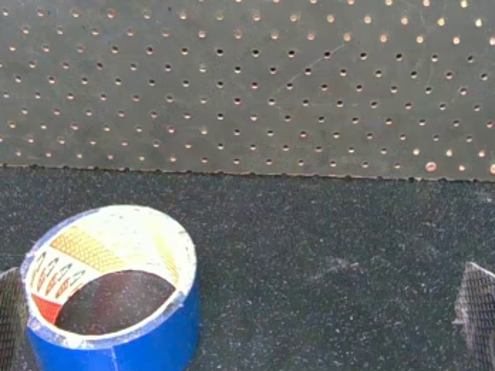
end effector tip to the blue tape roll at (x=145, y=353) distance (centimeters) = 13.9
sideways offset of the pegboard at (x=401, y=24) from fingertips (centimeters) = 10.5 to the right
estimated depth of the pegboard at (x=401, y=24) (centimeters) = 31.9
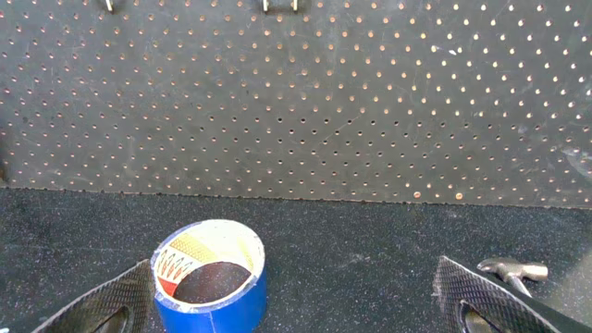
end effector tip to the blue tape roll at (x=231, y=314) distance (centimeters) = 13.9
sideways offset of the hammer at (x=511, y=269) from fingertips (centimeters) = 19.3 to the right
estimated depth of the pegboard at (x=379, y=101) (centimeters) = 32.1
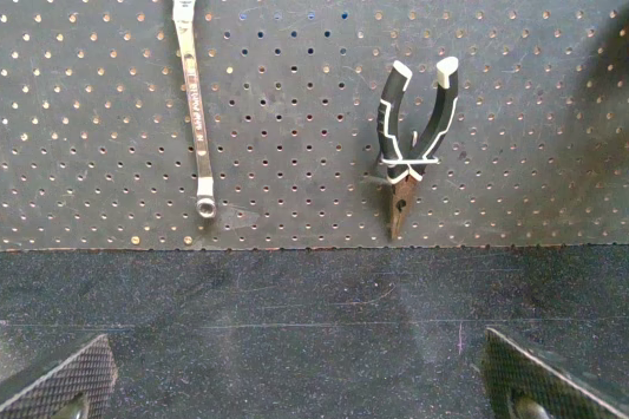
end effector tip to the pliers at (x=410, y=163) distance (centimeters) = 23.9
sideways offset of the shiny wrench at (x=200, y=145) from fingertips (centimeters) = 9.1 to the left
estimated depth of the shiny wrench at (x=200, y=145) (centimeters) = 32.8
